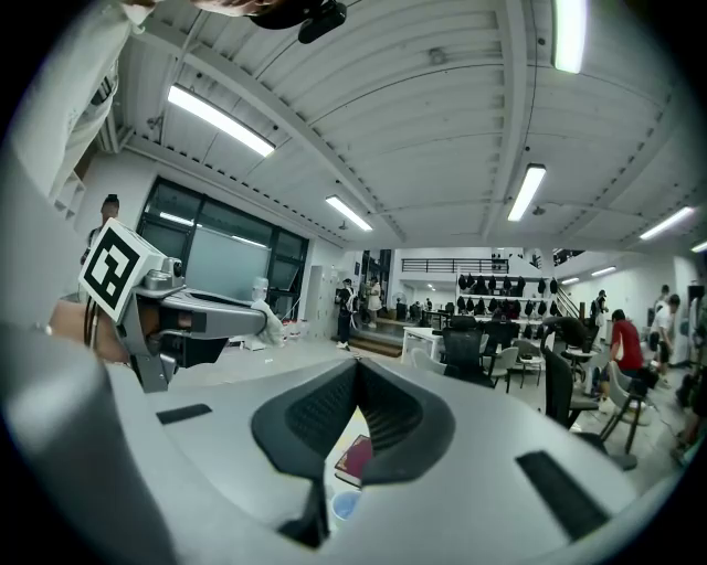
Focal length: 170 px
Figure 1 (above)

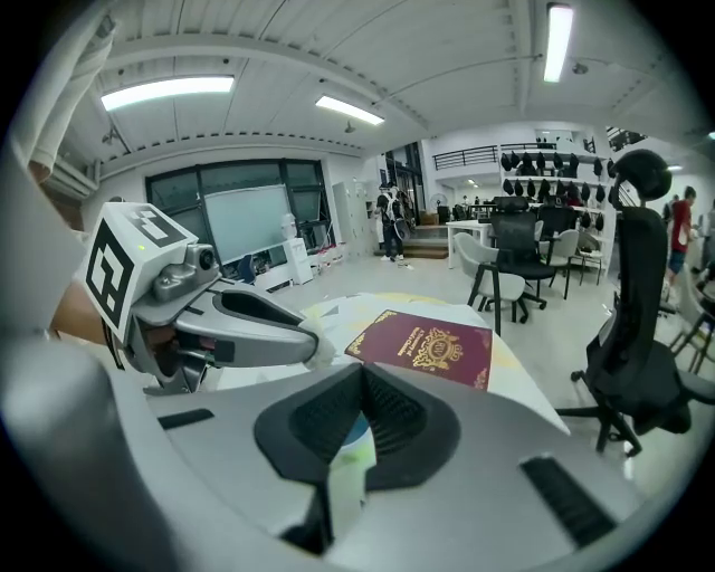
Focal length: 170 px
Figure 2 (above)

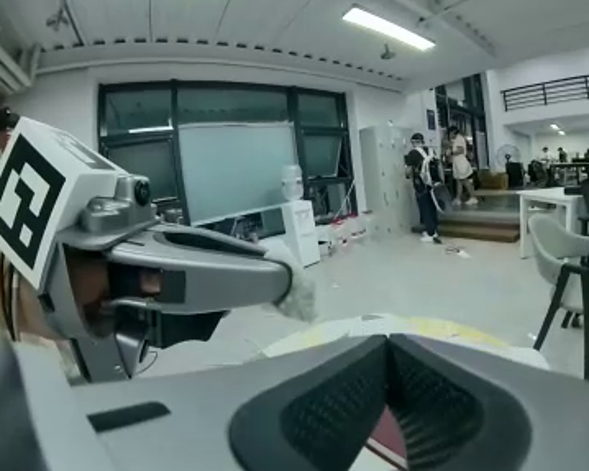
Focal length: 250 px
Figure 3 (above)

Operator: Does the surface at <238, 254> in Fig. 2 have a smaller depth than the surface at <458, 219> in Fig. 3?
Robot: Yes.
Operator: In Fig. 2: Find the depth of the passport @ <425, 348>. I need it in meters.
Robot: Approximately 0.25m.
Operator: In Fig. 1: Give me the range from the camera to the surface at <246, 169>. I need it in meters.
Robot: Approximately 2.02m.
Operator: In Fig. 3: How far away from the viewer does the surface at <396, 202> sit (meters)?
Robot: Approximately 3.64m.
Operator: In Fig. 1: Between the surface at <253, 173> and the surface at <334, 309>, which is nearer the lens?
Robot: The surface at <253, 173>.
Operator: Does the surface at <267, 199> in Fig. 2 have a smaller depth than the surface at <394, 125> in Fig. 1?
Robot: No.
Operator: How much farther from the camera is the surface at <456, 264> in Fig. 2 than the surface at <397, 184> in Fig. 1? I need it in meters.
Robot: 0.51m.
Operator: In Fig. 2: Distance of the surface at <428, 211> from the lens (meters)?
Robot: Approximately 6.54m.
